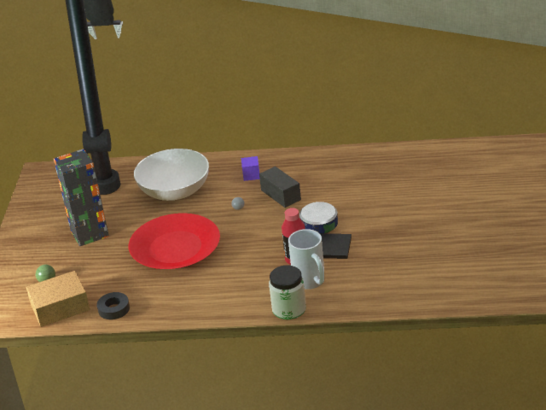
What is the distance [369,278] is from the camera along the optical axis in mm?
2501

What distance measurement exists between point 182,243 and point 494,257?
685 millimetres

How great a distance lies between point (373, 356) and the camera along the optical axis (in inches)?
142.12

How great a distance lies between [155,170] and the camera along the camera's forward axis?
2877 millimetres

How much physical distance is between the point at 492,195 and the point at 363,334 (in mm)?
1100

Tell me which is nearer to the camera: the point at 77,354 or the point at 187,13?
the point at 77,354

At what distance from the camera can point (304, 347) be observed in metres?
3.672

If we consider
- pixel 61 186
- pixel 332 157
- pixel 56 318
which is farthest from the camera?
pixel 332 157

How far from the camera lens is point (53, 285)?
8.203 ft

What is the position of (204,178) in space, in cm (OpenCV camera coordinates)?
(-16.1, -6.1, 278.0)

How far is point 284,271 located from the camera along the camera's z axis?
2397 mm

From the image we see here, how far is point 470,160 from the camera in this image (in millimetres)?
2830

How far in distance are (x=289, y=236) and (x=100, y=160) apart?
1.831 ft

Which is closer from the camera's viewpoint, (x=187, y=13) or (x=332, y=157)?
(x=332, y=157)

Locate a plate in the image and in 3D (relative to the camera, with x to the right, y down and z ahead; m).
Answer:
[174,241], at (-0.221, 0.081, 2.667)

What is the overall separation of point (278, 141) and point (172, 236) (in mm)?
2017

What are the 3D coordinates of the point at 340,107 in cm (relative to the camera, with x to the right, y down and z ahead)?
(27.6, -39.7, 482.8)

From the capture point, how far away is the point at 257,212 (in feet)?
8.976

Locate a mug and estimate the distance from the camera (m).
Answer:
[307,256], 2.442 m
